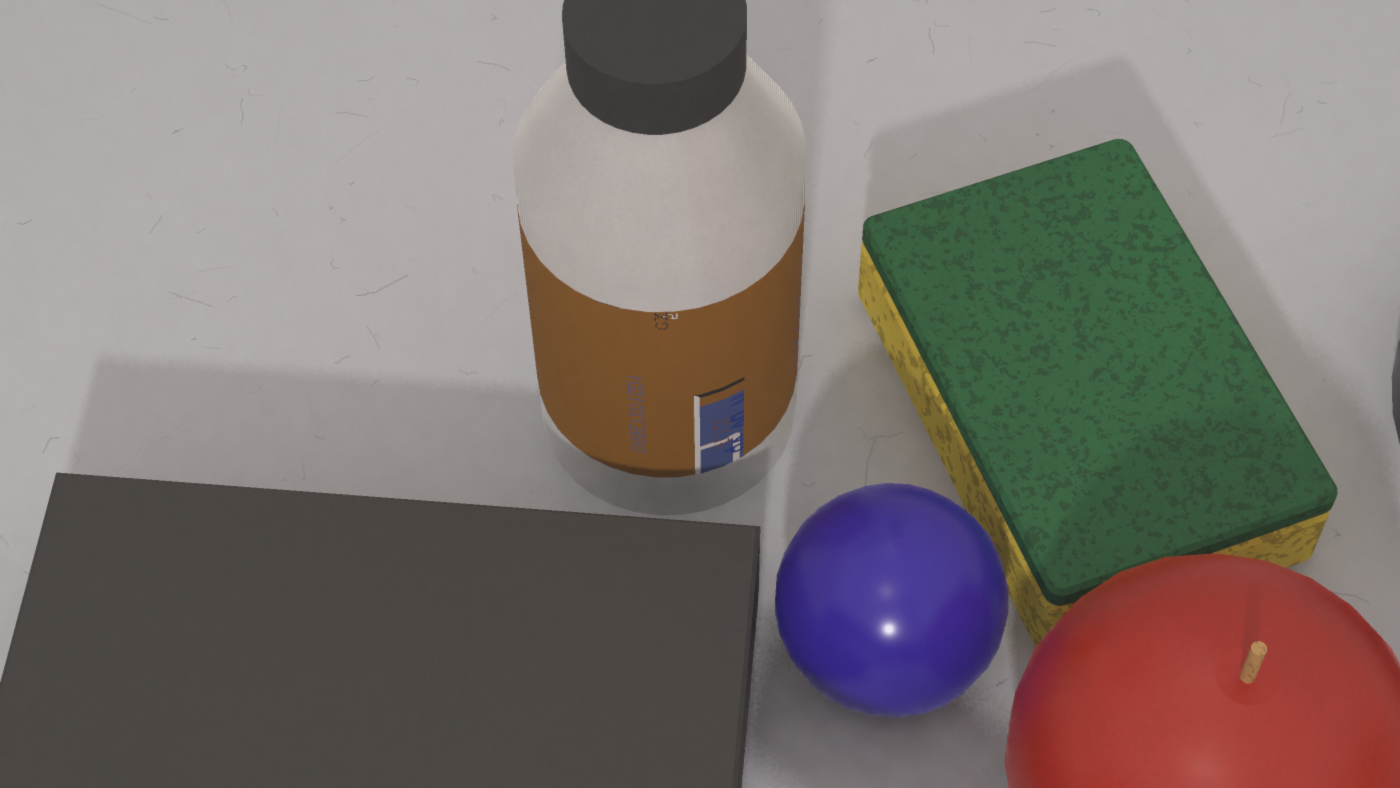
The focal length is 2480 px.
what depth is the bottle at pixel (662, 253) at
42 cm
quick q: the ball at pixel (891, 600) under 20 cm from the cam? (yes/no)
no
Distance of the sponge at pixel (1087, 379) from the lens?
47 cm
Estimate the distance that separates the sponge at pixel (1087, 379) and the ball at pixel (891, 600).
7 cm
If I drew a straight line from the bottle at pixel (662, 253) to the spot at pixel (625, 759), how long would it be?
9 cm
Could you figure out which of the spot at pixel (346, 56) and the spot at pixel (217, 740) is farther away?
the spot at pixel (346, 56)
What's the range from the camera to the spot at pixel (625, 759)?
43 cm
